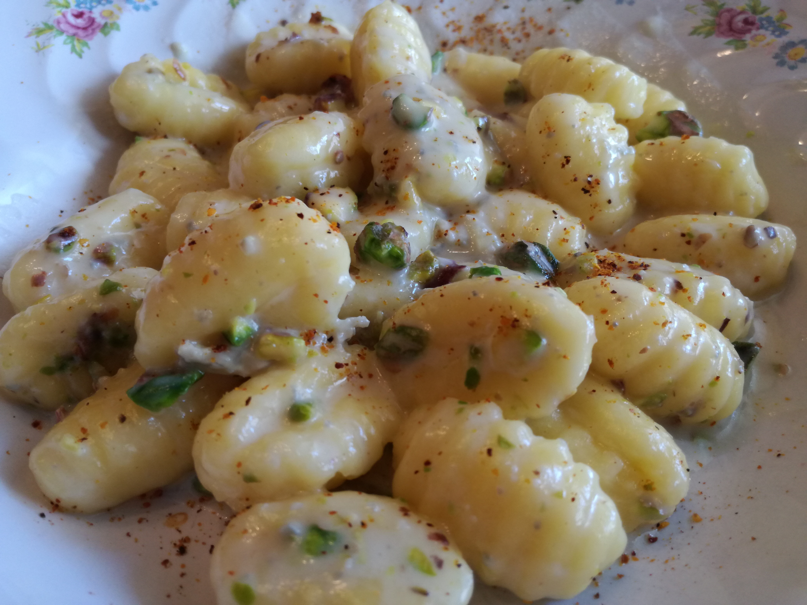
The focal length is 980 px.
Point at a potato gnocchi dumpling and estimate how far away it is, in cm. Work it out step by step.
Location: (244, 286)
Edge pixels: (135, 348), (340, 235)
Apparent size = √((340 − 135)² + (348 − 235)²) = 234 px
True size ≈ 3.2 cm
Distance from the camera = focal length × true size ÷ apparent size = 980 × 3.2 ÷ 234 = 13.4 cm
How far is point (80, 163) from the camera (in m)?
0.183
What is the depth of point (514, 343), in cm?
13.1
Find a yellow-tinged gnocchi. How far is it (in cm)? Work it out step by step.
Location: (488, 345)
Edge pixels: (375, 347), (593, 345)
Apparent size = √((593 − 375)² + (347 − 345)²) = 218 px
True size ≈ 3.0 cm
Distance from the camera = focal length × true size ÷ apparent size = 980 × 3.0 ÷ 218 = 13.5 cm
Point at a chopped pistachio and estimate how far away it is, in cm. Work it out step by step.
Location: (162, 390)
Edge pixels: (130, 398), (203, 375)
Apparent size = √((203 − 130)² + (398 − 375)²) = 77 px
True size ≈ 1.0 cm
Distance from the camera = focal length × true size ÷ apparent size = 980 × 1.0 ÷ 77 = 12.7 cm
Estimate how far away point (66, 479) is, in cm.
13.3
